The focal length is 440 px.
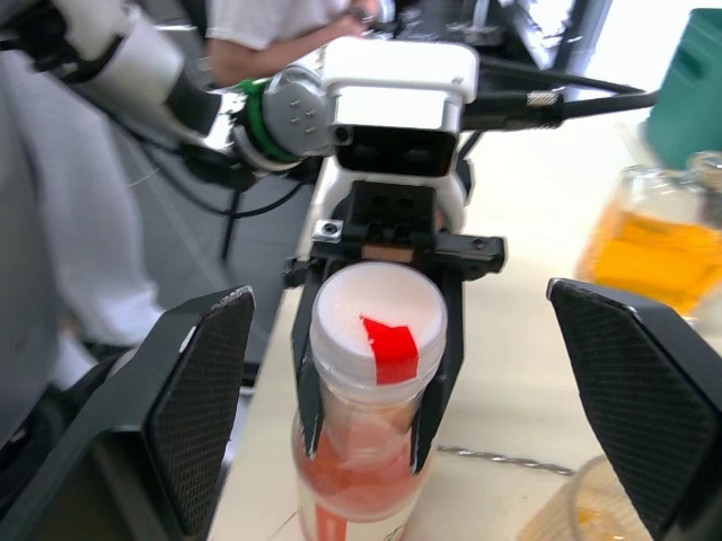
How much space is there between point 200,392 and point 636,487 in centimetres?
7.3

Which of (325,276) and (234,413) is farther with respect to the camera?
(325,276)

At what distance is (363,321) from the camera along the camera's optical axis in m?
0.116

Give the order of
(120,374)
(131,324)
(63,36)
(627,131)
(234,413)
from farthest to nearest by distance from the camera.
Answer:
(131,324) > (627,131) > (63,36) > (234,413) > (120,374)

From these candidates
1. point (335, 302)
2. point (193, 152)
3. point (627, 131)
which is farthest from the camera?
point (627, 131)

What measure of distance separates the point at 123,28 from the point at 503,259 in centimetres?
26.3

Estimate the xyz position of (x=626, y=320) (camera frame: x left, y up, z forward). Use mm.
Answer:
(-45, -9, 74)

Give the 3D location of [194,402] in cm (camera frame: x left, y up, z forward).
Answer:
(2.6, -2.1, 6.8)

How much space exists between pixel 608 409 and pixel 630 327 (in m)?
0.017

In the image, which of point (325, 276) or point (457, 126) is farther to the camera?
point (325, 276)

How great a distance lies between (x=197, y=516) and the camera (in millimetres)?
68

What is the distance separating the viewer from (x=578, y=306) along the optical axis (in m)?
0.090

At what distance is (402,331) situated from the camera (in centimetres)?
11.5

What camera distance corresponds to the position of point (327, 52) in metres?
0.135

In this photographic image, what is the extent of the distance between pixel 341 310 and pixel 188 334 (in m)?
0.053

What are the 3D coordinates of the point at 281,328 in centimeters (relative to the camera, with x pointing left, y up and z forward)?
(6.2, -5.0, 35.0)

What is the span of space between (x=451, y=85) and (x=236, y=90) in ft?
0.776

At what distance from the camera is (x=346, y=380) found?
11.4 cm

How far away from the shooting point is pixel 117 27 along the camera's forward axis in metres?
0.263

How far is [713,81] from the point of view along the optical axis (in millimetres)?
443

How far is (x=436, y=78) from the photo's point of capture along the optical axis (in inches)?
5.02

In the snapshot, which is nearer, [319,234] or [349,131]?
[349,131]
